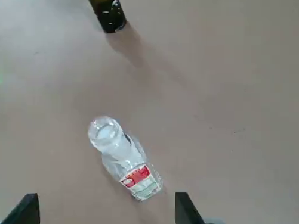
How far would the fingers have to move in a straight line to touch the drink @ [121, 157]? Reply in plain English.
Measured from the fingertips, the drink @ [121, 157] is 0.140 m away.

